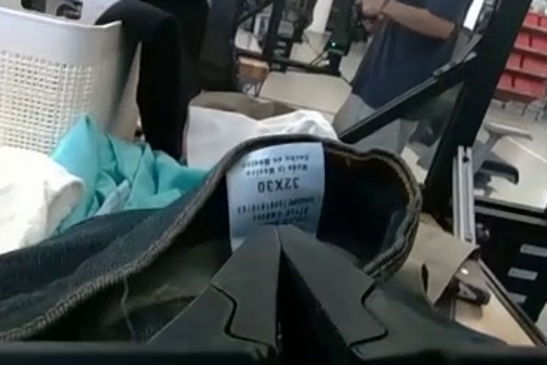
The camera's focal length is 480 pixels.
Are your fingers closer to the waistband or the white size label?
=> the white size label
